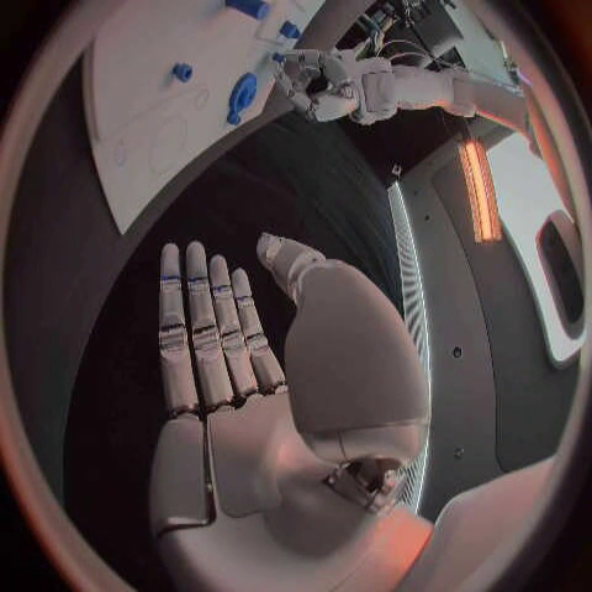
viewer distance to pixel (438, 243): 62.6 inches
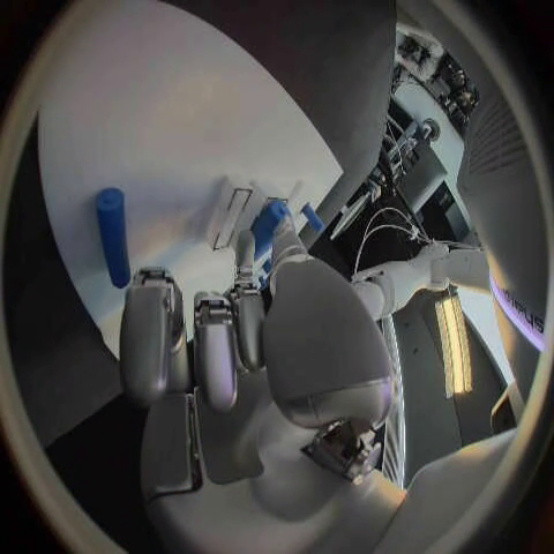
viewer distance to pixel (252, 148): 4.0 inches
